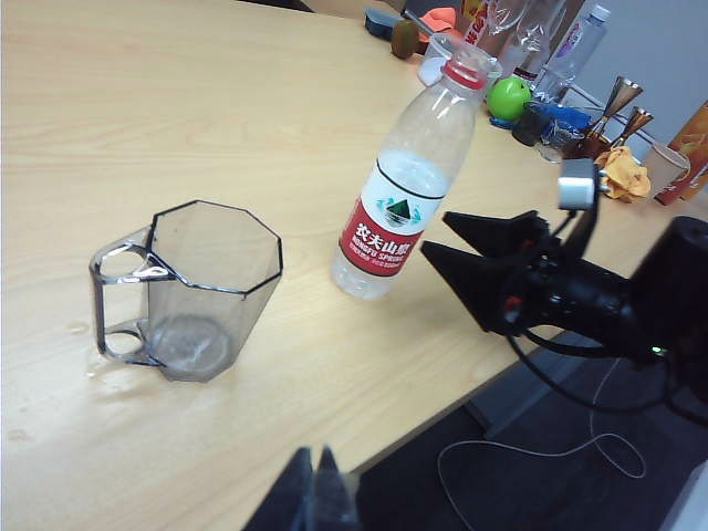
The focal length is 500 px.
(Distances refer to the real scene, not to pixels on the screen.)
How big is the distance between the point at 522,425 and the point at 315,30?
1259mm

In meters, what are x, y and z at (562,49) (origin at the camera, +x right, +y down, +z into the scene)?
(0.414, -0.453, 1.049)

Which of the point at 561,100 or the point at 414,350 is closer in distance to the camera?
the point at 414,350

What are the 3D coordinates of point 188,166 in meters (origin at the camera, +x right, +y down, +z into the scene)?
(-0.178, -0.103, 0.514)

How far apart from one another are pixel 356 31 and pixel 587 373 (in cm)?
146.7

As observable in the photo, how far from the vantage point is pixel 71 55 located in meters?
0.57

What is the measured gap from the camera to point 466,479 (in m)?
1.34

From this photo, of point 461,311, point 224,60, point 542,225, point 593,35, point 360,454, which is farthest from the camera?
point 593,35

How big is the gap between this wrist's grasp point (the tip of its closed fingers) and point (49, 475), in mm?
253

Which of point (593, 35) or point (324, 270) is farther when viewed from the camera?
point (593, 35)

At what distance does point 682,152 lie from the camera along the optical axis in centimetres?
102.2

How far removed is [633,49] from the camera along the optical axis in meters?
1.62

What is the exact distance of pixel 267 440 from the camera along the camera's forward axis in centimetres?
33.5

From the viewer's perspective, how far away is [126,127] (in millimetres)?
520

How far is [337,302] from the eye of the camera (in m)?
0.46

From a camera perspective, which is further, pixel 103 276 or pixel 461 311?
pixel 461 311

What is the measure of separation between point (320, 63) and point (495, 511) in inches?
45.48

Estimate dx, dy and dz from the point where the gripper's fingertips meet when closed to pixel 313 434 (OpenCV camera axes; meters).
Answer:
(-0.026, 0.079, 0.257)

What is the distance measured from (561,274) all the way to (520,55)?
83.0 centimetres

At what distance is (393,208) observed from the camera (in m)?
0.41

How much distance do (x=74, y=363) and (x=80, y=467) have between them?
0.07 metres

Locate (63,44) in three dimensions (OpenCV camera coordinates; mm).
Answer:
(-349, -259, 586)

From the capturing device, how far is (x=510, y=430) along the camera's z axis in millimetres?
1526

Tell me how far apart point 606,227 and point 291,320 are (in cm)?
62.1

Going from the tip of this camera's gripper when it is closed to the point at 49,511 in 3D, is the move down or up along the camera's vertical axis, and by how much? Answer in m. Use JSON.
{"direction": "down", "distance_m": 0.090}

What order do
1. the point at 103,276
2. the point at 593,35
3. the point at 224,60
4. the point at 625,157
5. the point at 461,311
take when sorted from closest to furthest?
the point at 103,276, the point at 461,311, the point at 224,60, the point at 625,157, the point at 593,35

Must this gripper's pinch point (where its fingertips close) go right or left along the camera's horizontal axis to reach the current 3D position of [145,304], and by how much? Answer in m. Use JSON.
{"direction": "left", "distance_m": 0.124}
